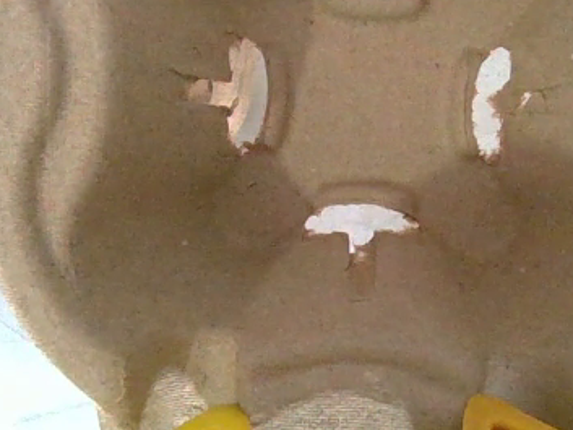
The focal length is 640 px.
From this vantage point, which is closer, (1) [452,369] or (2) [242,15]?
(1) [452,369]

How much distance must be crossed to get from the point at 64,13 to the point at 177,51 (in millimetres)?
21

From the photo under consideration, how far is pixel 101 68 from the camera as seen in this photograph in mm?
90

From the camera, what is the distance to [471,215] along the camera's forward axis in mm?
115

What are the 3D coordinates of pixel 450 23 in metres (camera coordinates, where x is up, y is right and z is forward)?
(0.036, 0.031, 0.116)

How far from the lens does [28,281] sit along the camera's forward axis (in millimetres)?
88

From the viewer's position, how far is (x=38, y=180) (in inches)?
3.46

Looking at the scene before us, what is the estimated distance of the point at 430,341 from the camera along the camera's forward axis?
88 mm

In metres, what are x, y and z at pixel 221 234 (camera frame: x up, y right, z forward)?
(-0.003, -0.011, 0.114)

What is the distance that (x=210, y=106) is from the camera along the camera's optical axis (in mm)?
112

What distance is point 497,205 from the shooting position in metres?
0.112

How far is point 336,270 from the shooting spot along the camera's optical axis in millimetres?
107

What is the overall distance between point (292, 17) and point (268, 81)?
0.042 feet

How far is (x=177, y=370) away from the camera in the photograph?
0.307 feet

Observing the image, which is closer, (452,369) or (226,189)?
(452,369)

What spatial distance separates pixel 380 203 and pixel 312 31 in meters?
0.035

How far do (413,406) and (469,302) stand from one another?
2.7 centimetres

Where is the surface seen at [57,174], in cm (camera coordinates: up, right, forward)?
(0.6, -3.1, 8.9)

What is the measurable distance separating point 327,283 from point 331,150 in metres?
0.029

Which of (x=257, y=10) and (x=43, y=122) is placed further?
(x=257, y=10)
